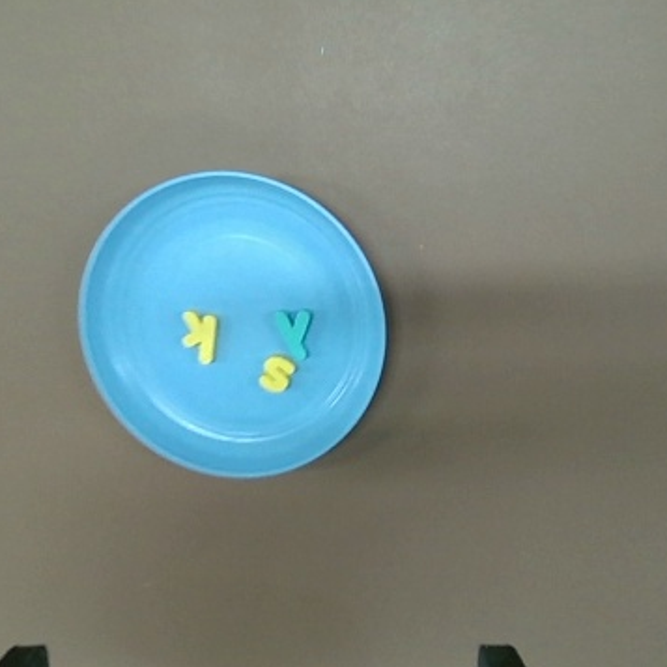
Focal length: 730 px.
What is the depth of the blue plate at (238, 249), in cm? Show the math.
Physical size ≈ 19.7 cm
Edge pixels: (120, 213), (344, 436)
Size in pixels = √((344 - 120)² + (436 - 213)²) = 316 px
Depth = focal length · physical size / size in pixels = 730 · 19.7 / 316 = 45.5 cm
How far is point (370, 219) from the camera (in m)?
0.448
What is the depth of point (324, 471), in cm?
50.2
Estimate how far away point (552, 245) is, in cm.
43.8
